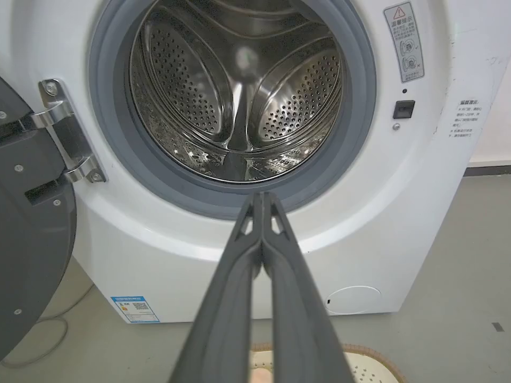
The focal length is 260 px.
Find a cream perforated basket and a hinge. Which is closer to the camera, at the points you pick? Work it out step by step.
Cream perforated basket: at (374, 370), depth ~ 39.4 cm
Hinge: at (55, 120), depth ~ 29.2 cm
Comparison: 29.2 < 39.4
Closer: hinge
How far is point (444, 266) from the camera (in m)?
0.681
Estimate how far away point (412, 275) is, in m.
0.483
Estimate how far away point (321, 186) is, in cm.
37.9
